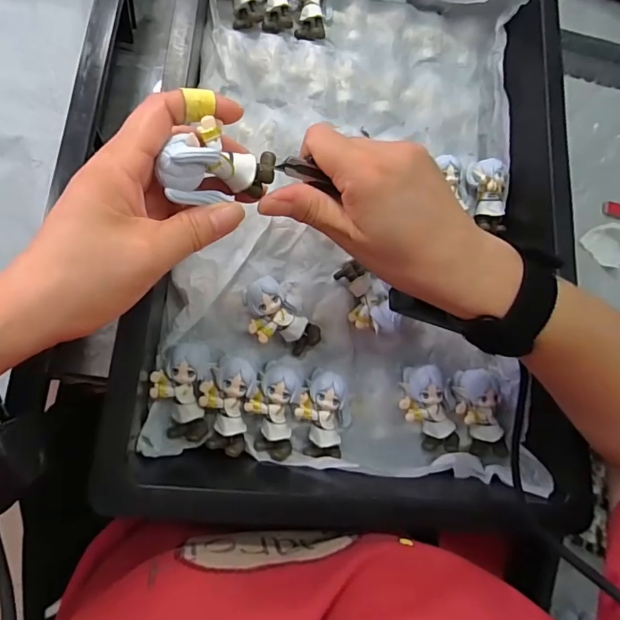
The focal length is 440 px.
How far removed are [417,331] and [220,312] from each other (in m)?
0.159

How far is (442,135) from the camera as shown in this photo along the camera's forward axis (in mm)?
379

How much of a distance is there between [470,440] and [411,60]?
329mm

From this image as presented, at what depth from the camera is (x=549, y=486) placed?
0.334 metres

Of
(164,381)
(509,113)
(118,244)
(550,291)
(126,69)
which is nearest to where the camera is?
(118,244)

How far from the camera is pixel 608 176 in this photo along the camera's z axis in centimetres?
45.6

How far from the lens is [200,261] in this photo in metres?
0.319

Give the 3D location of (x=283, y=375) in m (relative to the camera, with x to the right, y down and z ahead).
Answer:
(-0.020, 0.042, 0.314)

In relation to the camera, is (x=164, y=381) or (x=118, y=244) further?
(x=164, y=381)

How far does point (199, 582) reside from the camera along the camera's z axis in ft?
0.813

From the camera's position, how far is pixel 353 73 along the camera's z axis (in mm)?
371

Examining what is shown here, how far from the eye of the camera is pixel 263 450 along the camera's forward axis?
13.04 inches

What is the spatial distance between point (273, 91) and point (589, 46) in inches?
14.45

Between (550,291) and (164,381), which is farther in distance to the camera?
(164,381)

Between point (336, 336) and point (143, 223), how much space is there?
20.2cm

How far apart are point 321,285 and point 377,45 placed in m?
0.228

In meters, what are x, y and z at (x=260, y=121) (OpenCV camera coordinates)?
(-0.041, -0.155, 0.341)

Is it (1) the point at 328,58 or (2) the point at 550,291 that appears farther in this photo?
(1) the point at 328,58

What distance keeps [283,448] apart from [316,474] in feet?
0.090

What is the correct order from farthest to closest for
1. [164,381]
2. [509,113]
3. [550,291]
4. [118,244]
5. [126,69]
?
[509,113] > [126,69] > [164,381] > [550,291] > [118,244]

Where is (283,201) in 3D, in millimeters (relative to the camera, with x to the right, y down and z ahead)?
(-14, -57, 223)

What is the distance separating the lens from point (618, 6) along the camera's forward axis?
0.480 m

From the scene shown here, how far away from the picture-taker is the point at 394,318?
1.119 ft
